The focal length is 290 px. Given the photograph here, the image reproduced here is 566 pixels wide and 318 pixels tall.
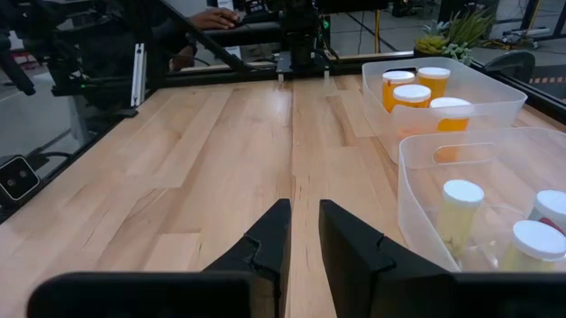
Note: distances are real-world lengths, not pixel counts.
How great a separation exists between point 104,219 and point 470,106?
41.4 centimetres

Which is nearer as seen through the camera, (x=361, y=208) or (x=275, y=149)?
(x=361, y=208)

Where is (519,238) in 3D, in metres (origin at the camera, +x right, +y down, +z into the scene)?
(0.142, 0.048, 0.176)

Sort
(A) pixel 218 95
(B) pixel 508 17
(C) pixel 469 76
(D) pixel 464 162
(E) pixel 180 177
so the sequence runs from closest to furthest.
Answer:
(D) pixel 464 162
(E) pixel 180 177
(C) pixel 469 76
(A) pixel 218 95
(B) pixel 508 17

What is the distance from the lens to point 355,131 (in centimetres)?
44.8

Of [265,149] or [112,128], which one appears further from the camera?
[112,128]

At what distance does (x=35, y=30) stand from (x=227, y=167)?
60.2cm

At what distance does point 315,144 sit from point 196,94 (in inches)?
14.09

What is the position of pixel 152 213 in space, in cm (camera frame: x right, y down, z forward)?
(-14.3, 6.0, 31.9)

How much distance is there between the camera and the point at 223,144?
44.6cm

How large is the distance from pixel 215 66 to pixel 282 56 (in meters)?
0.177

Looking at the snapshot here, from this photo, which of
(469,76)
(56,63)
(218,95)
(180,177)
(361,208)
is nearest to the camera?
(361,208)

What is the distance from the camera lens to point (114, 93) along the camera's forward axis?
2.379 feet

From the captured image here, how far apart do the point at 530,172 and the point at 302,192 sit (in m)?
0.262

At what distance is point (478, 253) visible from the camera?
0.247m

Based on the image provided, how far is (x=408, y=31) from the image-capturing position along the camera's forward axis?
4755 millimetres

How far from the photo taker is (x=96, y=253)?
0.900ft

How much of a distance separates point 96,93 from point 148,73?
0.159 m

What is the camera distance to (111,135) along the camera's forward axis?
50.4 cm

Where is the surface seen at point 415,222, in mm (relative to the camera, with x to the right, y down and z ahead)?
(105, 51, 232)

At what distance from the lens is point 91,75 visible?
0.734 metres

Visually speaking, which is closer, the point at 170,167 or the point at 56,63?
the point at 170,167

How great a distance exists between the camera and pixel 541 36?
140.49 inches
